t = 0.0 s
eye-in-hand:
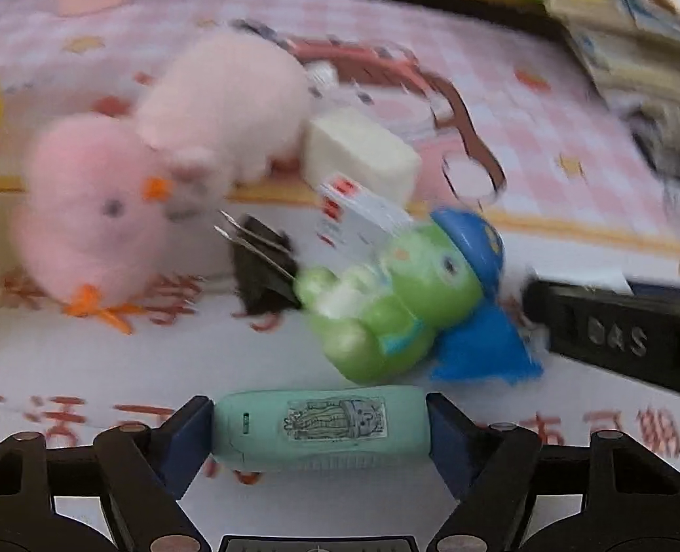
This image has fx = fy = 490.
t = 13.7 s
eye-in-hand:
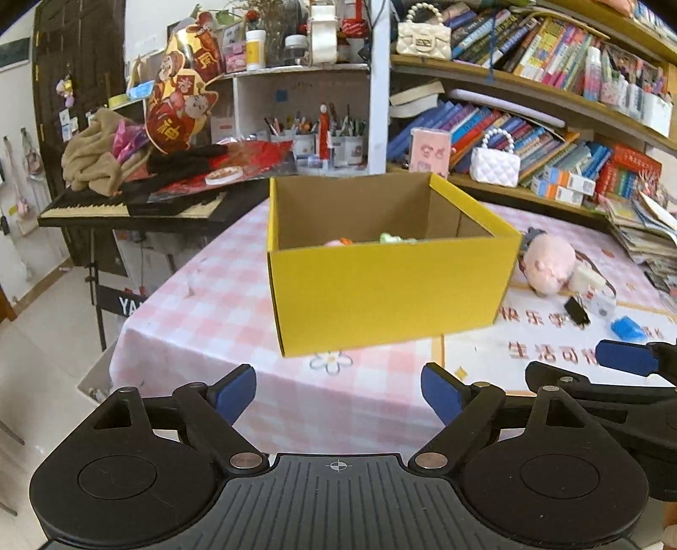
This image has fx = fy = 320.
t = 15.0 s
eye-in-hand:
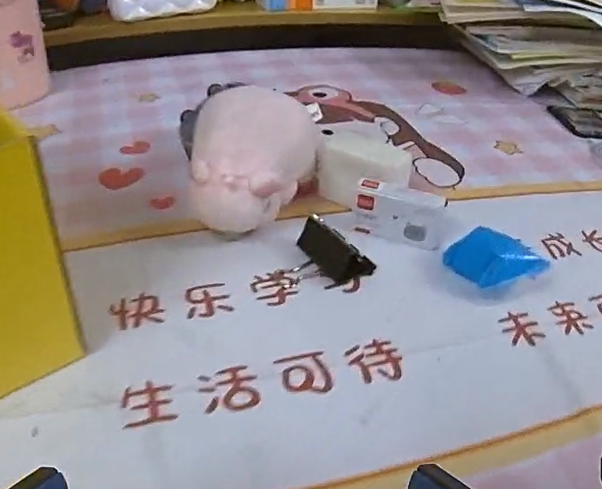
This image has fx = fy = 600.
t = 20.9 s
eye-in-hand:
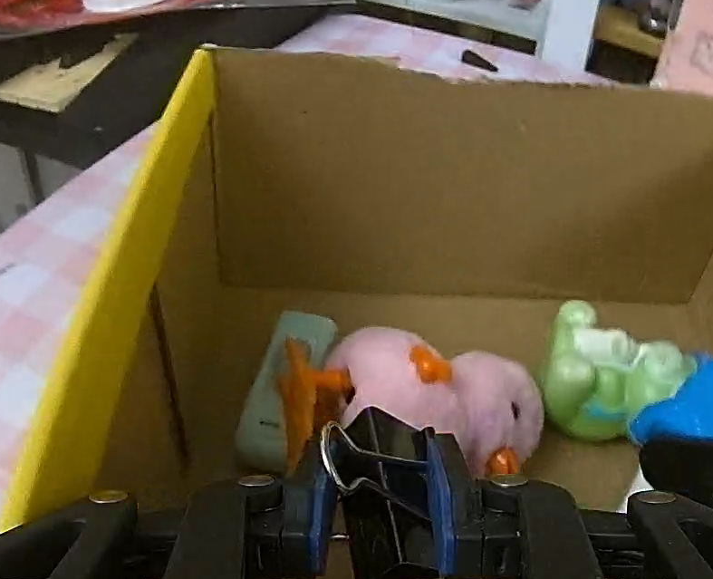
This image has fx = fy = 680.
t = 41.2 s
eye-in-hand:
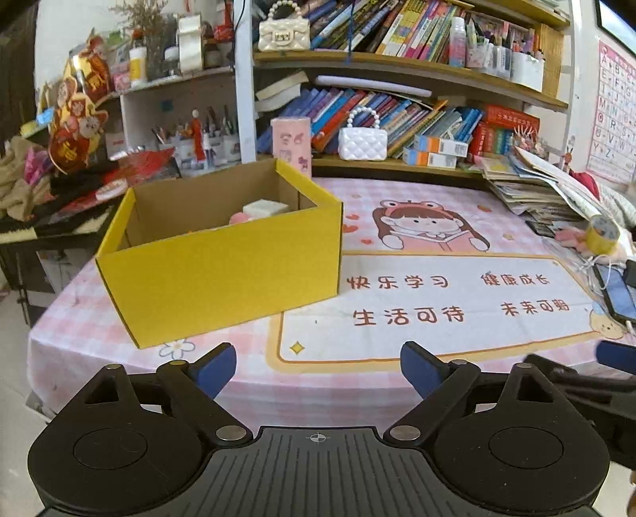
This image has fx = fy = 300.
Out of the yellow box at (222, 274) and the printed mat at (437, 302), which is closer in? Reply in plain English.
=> Between the yellow box at (222, 274) and the printed mat at (437, 302), the one closer to the camera is the yellow box.
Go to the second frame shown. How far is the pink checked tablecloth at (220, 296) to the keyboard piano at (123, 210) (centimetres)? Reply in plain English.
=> The estimated distance from the keyboard piano at (123, 210) to the pink checked tablecloth at (220, 296) is 50.3 centimeters.
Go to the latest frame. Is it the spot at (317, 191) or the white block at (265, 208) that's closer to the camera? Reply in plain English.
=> The spot at (317, 191) and the white block at (265, 208) differ in depth, and the closer of them is the spot at (317, 191).
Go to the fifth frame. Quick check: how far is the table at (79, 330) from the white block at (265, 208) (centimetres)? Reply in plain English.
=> The segment joining the table at (79, 330) and the white block at (265, 208) has a length of 30.1 centimeters.
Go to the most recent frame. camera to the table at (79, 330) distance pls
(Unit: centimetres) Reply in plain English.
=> The table at (79, 330) appears at a camera distance of 28.3 centimeters.
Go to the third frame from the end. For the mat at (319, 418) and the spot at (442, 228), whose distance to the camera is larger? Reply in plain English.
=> Of the mat at (319, 418) and the spot at (442, 228), the more remote from the camera is the spot at (442, 228).
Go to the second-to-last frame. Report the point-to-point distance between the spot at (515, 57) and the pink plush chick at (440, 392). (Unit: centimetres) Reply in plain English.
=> The distance separating the spot at (515, 57) and the pink plush chick at (440, 392) is roughly 42.7 centimeters.
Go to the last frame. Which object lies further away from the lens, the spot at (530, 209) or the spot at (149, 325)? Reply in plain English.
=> Of the pair the spot at (530, 209) and the spot at (149, 325), the one farther out is the spot at (530, 209).
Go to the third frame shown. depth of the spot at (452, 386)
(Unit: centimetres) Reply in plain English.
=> The camera's distance to the spot at (452, 386) comes out to 27.3 centimeters.
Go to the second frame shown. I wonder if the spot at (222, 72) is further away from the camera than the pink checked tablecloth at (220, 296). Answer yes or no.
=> Yes.
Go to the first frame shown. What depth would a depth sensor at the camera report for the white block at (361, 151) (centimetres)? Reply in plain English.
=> The camera is separated from the white block at (361, 151) by 22.4 centimeters.
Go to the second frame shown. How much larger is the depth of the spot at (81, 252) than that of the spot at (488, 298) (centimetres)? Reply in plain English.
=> The spot at (81, 252) is farther from the camera than the spot at (488, 298) by 147.8 centimeters.
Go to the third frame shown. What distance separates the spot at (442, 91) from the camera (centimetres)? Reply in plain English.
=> Seen from the camera, the spot at (442, 91) lies at a depth of 60.1 centimeters.
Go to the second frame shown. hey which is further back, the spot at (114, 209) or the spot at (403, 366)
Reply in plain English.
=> Of the spot at (114, 209) and the spot at (403, 366), the one farther from the camera is the spot at (114, 209).
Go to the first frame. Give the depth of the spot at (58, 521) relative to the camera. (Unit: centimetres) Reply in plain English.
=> From the lens, the spot at (58, 521) is about 5.8 centimeters away.
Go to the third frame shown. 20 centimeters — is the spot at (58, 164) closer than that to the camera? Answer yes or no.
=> No.
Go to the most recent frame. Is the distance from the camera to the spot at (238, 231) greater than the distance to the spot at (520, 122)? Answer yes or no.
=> No.
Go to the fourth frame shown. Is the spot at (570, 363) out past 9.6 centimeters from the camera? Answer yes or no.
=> Yes.
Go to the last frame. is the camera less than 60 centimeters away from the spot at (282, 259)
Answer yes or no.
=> Yes.
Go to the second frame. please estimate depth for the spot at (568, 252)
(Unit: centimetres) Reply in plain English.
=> Along the camera's viewing axis, the spot at (568, 252) is 36.6 centimeters out.
